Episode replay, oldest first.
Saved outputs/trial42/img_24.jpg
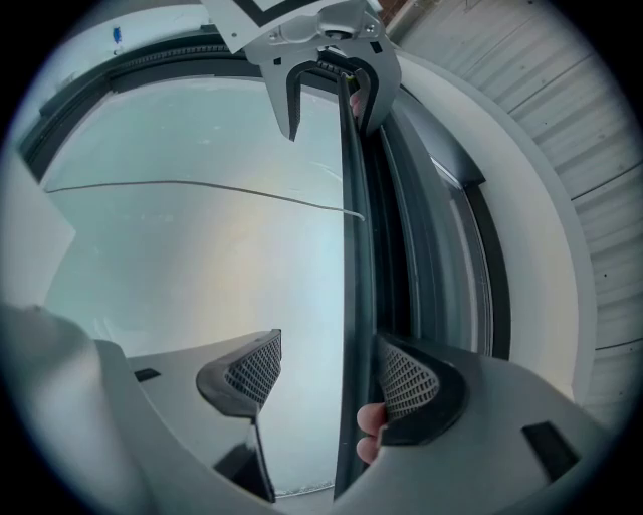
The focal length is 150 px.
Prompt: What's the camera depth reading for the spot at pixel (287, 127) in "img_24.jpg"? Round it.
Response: approximately 14cm

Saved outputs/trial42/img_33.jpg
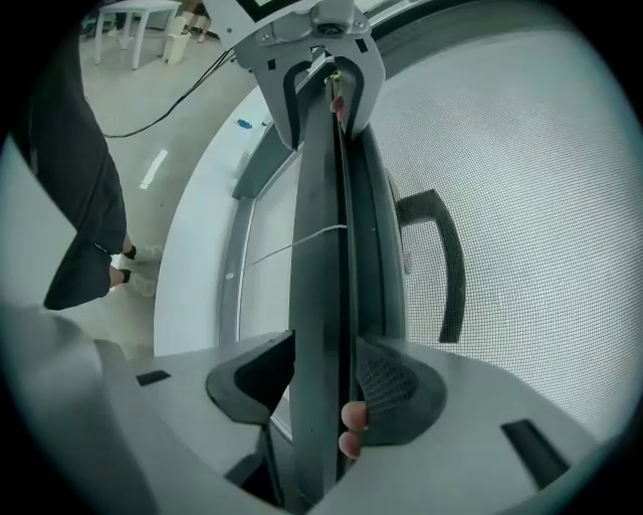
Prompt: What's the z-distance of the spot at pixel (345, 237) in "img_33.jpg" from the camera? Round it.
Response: approximately 12cm

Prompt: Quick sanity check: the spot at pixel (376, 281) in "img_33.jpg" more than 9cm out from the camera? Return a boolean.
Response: true

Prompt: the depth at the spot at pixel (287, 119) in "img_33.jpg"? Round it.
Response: approximately 12cm

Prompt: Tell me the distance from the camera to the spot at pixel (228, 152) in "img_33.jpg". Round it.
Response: approximately 60cm

